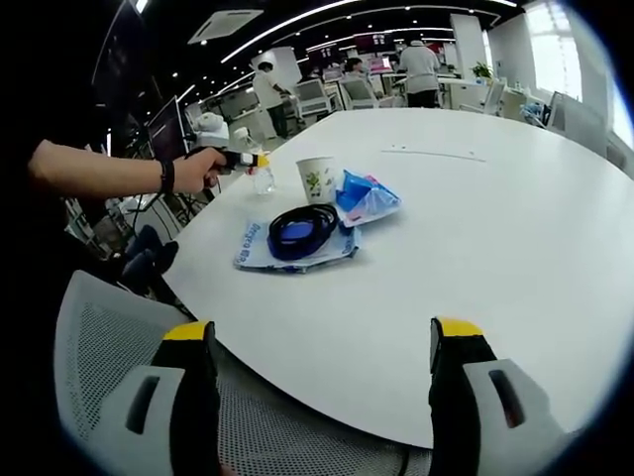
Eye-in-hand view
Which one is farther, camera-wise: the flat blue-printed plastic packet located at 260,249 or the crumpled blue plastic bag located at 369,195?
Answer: the flat blue-printed plastic packet
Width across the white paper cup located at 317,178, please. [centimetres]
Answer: 5.6 cm
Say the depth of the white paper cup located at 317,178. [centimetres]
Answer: 34.2 cm
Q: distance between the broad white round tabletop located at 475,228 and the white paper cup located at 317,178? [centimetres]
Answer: 26.9 cm
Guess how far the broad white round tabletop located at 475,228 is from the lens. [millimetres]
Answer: 255 mm
